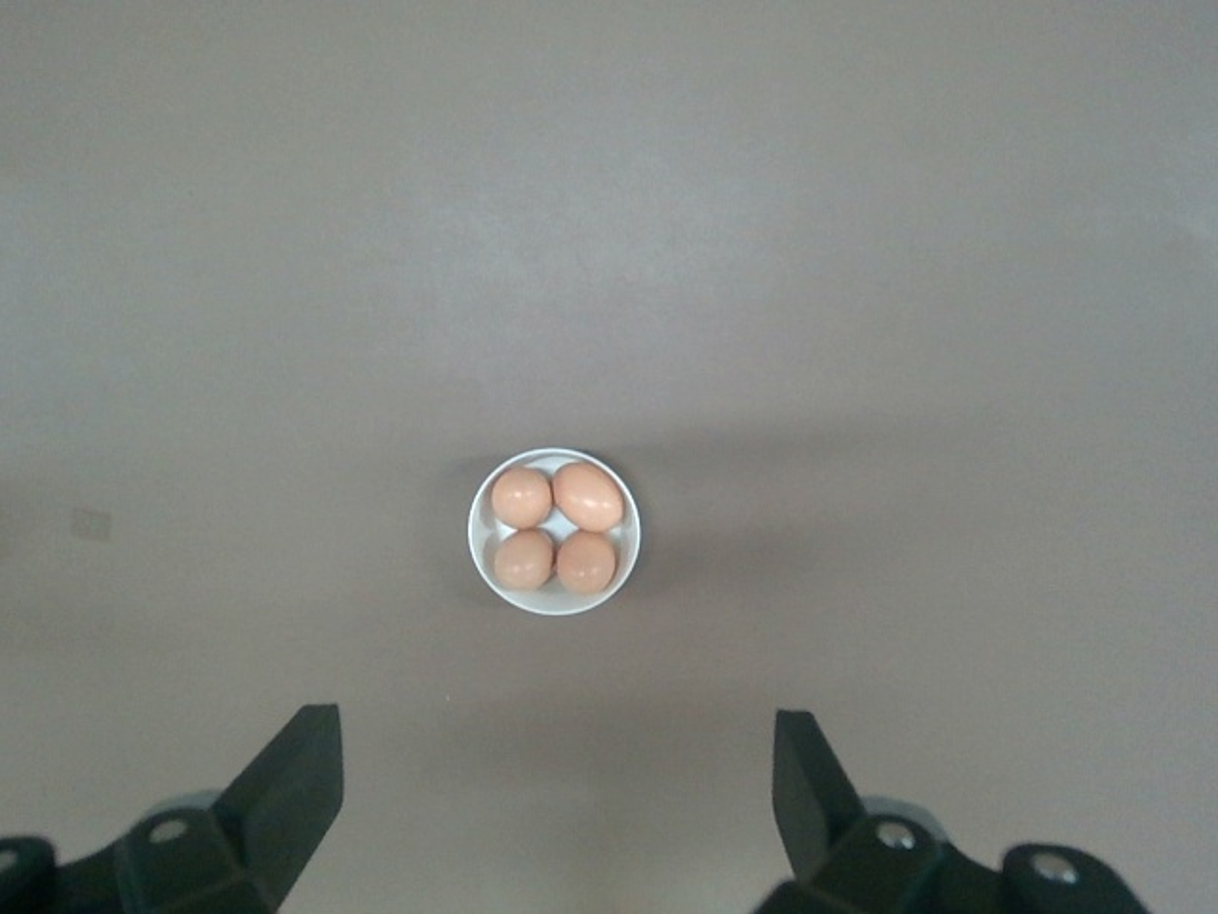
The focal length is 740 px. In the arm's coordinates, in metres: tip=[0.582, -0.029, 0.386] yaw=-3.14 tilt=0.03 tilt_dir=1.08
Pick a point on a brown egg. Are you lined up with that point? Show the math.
Brown egg: pixel (585, 490)
Where the gripper would land: (600, 474)
Error right in the image ≈ -0.011 m
Error up in the image ≈ -0.010 m
Image right, in the arm's axes = (cos(yaw), sin(yaw)) = (cos(-3.14), sin(-3.14)) = (-1.000, -0.002)
Image up, in the arm's axes = (-sin(yaw), cos(yaw)) = (0.002, -1.000)
Move = error right × image right + error up × image up = -0.011 × (-1.000, -0.002) + (-0.010) × (0.002, -1.000) = (0.011, 0.010) m
New position = tip + move = (0.582, -0.029) + (0.011, 0.010) = (0.593, -0.019) m
Distance to move = √(0.011² + 0.010²) = 0.015 m
Lined up (within 0.02 m)? 0.015 < 0.02, so yes
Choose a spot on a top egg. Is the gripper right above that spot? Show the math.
Top egg: pixel (522, 499)
Where the gripper would land: (600, 474)
Error right in the image ≈ -0.053 m
Error up in the image ≈ -0.015 m
Image right, in the arm's axes = (cos(yaw), sin(yaw)) = (cos(-3.14), sin(-3.14)) = (-1.000, -0.002)
Image up, in the arm's axes = (-sin(yaw), cos(yaw)) = (0.002, -1.000)
Move = error right × image right + error up × image up = -0.053 × (-1.000, -0.002) + (-0.015) × (0.002, -1.000) = (0.053, 0.015) m
New position = tip + move = (0.582, -0.029) + (0.053, 0.015) = (0.635, -0.014) m
Distance to move = √(0.053² + 0.015²) = 0.055 m
Lined up (within 0.02 m)? 0.055 ≥ 0.02, so no
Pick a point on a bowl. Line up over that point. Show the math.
Bowl: pixel (552, 598)
Where the gripper would land: (600, 474)
Error right in the image ≈ -0.035 m
Error up in the image ≈ -0.088 m
Image right, in the arm's axes = (cos(yaw), sin(yaw)) = (cos(-3.14), sin(-3.14)) = (-1.000, -0.002)
Image up, in the arm's axes = (-sin(yaw), cos(yaw)) = (0.002, -1.000)
Move = error right × image right + error up × image up = -0.035 × (-1.000, -0.002) + (-0.088) × (0.002, -1.000) = (0.035, 0.088) m
New position = tip + move = (0.582, -0.029) + (0.035, 0.088) = (0.617, 0.059) m
Distance to move = √(0.035² + 0.088²) = 0.095 m
Lined up to begin with (within 0.02 m)? 0.095 ≥ 0.02, so no
